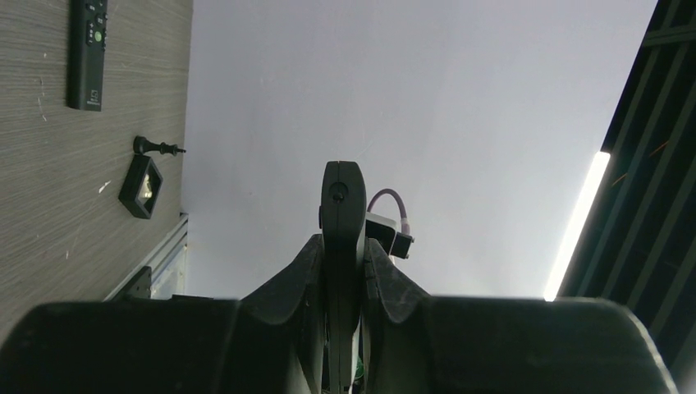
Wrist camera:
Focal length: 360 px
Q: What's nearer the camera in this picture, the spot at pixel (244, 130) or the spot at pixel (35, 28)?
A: spot at pixel (35, 28)
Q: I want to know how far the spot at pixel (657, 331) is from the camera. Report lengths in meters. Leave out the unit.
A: 1.744
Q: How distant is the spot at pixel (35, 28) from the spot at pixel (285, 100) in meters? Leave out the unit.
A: 0.458
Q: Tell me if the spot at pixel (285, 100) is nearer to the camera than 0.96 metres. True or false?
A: true
